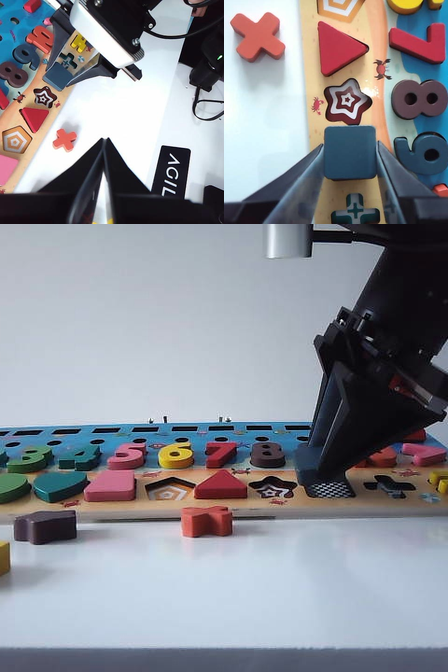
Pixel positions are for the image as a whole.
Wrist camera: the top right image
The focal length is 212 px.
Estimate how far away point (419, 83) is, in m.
0.154
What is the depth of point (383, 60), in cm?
15.3
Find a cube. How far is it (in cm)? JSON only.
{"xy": [350, 152], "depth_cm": 11.4}
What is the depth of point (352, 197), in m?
0.154
